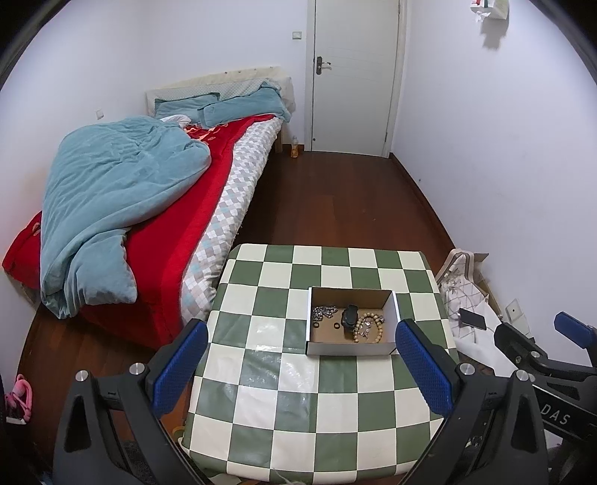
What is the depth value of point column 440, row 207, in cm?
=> 134.5
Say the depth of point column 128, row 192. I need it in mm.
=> 562
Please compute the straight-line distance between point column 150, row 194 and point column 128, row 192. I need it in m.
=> 0.081
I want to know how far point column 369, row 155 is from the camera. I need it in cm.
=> 227.0
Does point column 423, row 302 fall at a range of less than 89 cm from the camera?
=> yes
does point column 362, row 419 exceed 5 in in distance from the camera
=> yes
